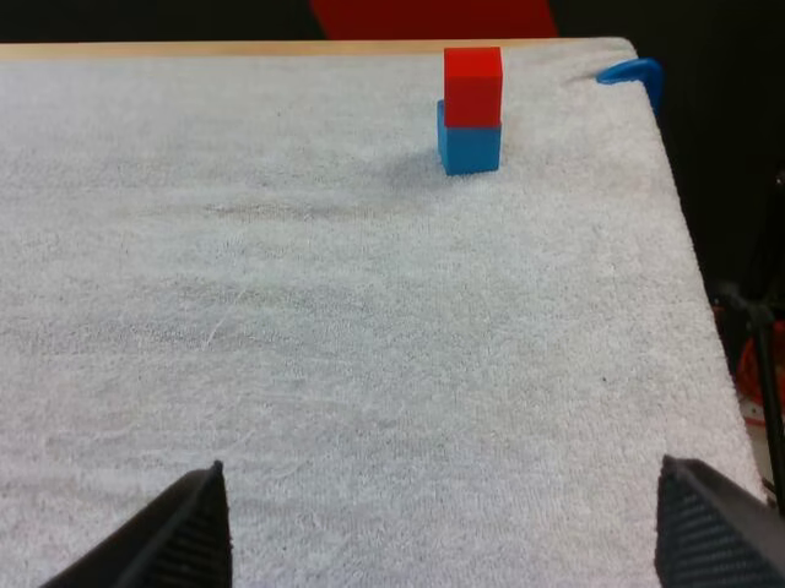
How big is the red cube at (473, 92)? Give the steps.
Physical span ~ 5.3 cm
Edges: (473, 48), (473, 126)
Span in the image = 126 - 48 = 78 px
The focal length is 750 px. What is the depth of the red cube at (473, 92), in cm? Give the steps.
Distance = focal length * physical span / span in the image = 750 * 5.3 / 78 = 51.0 cm
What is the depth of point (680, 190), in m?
1.143
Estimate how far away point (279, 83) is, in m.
0.648
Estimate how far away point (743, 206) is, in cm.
115.3
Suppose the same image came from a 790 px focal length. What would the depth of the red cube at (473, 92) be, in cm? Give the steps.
Distance = focal length * physical span / span in the image = 790 * 5.3 / 78 = 53.7 cm
